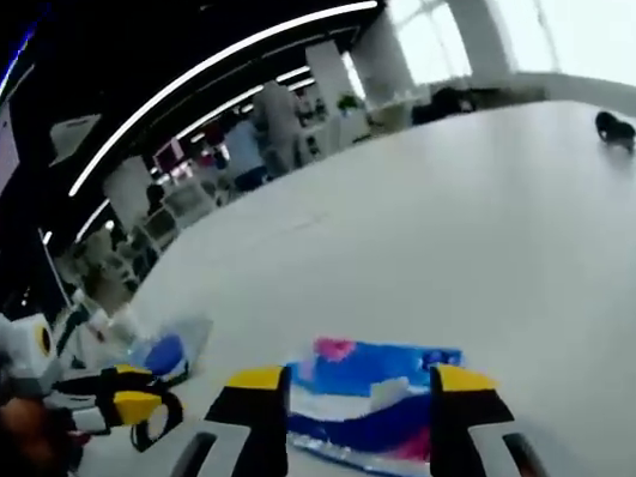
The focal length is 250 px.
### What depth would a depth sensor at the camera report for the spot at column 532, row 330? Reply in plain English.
The scene depth at the spot at column 532, row 330 is 0.144 meters.

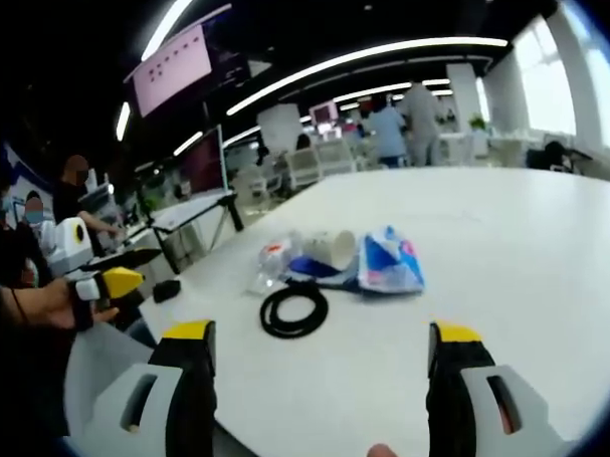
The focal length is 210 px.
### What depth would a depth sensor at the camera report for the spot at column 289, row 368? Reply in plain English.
The scene depth at the spot at column 289, row 368 is 0.227 meters.

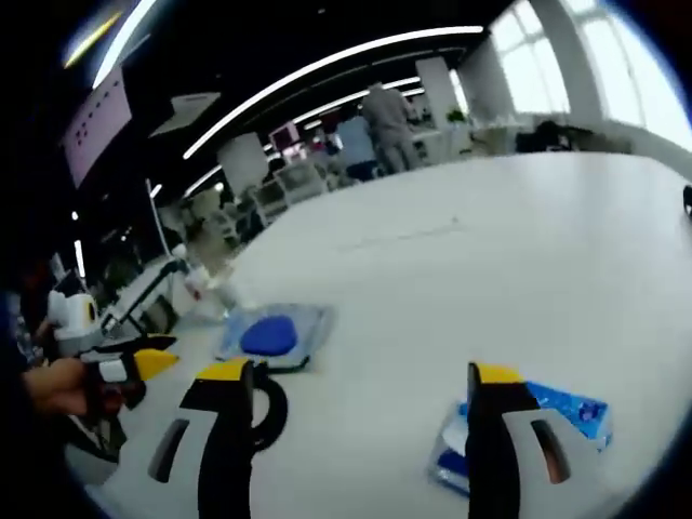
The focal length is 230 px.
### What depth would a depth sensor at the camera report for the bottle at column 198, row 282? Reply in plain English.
The scene depth at the bottle at column 198, row 282 is 0.369 meters.

